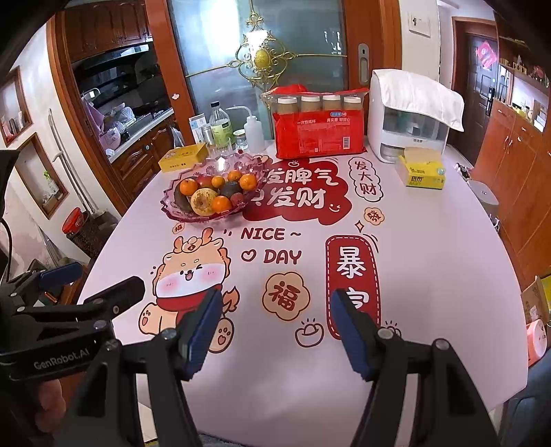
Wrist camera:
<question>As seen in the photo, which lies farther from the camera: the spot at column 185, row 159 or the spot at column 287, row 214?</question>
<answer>the spot at column 185, row 159</answer>
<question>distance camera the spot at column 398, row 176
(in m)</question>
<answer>0.523 meters</answer>
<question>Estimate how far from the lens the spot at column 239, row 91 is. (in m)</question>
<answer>0.644 meters</answer>
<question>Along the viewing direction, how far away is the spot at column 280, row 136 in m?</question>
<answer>0.569 meters</answer>
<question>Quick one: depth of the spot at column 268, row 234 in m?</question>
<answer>0.438 meters</answer>
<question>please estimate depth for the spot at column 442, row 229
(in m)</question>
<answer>0.384 meters</answer>
